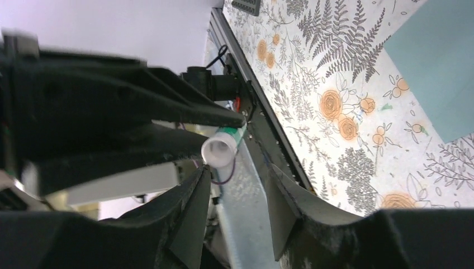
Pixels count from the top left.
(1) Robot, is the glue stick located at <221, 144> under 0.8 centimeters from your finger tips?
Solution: No
